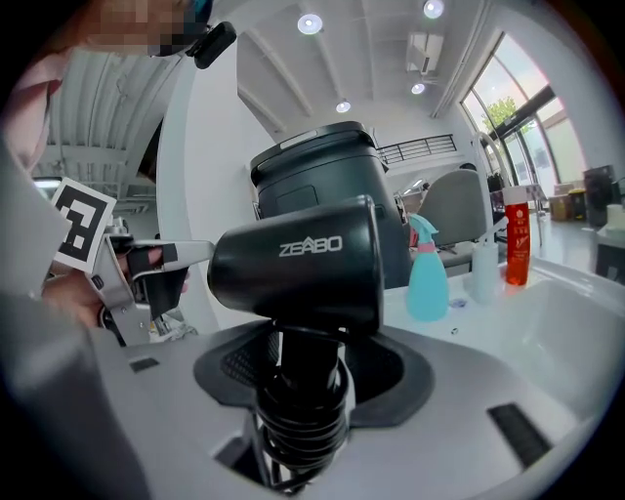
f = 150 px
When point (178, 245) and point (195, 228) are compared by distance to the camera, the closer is point (178, 245).
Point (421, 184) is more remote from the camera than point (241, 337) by 475 cm.
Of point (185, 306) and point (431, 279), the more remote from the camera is point (185, 306).
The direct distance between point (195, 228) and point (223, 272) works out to 28 cm.
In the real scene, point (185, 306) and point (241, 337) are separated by 45 cm, point to point.
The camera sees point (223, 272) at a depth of 10 cm.
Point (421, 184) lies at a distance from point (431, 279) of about 672 cm.
